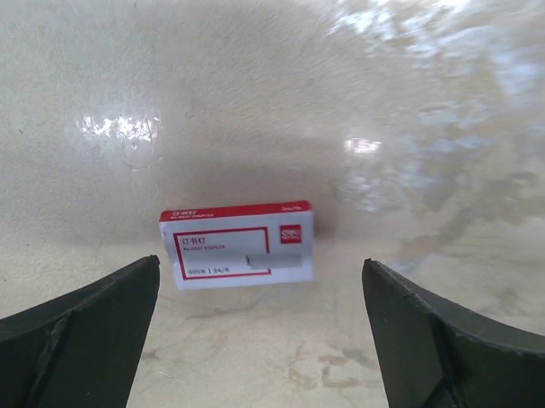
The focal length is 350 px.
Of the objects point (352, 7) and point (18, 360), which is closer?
point (18, 360)

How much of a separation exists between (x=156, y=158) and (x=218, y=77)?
0.044 m

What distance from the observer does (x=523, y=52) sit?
0.452ft

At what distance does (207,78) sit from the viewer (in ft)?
0.455

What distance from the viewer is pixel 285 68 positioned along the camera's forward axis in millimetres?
138

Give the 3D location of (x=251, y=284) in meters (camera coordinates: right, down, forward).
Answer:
(-0.010, 0.040, 0.172)

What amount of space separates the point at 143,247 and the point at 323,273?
9.2 centimetres

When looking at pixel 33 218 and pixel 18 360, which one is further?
pixel 33 218

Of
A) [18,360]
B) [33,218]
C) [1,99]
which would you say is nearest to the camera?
[18,360]

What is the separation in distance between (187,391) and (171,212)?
13.2 centimetres

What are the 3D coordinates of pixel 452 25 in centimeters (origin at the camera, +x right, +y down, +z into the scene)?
(6.9, -6.9, 13.3)

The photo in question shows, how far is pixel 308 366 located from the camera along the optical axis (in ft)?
0.710

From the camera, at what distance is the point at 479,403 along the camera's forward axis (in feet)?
0.209

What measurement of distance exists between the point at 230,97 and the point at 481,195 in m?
0.127

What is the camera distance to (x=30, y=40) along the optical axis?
0.429 ft

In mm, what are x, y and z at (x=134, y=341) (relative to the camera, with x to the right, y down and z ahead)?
(-49, 48, 122)

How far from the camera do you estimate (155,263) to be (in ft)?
0.483

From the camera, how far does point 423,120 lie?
14.9 centimetres

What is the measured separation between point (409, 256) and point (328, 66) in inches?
4.14

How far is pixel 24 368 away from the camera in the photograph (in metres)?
0.070

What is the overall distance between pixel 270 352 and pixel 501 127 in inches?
6.72

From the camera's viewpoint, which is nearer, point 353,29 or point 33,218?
point 353,29

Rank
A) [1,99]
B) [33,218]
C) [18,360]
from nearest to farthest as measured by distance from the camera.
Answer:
1. [18,360]
2. [1,99]
3. [33,218]
